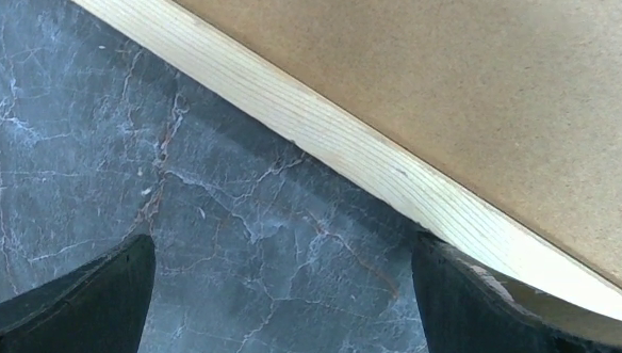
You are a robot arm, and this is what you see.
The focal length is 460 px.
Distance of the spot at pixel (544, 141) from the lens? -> The camera is separated from the spot at pixel (544, 141) by 5.2 inches.
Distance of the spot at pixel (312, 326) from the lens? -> The camera is separated from the spot at pixel (312, 326) by 6.5 inches.
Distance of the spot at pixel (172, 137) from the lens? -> The camera is separated from the spot at pixel (172, 137) by 6.1 inches.
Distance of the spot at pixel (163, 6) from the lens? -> The camera is separated from the spot at pixel (163, 6) by 5.4 inches.
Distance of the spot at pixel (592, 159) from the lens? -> The camera is separated from the spot at pixel (592, 159) by 5.2 inches.
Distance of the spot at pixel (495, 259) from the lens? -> The camera is separated from the spot at pixel (495, 259) by 5.3 inches.
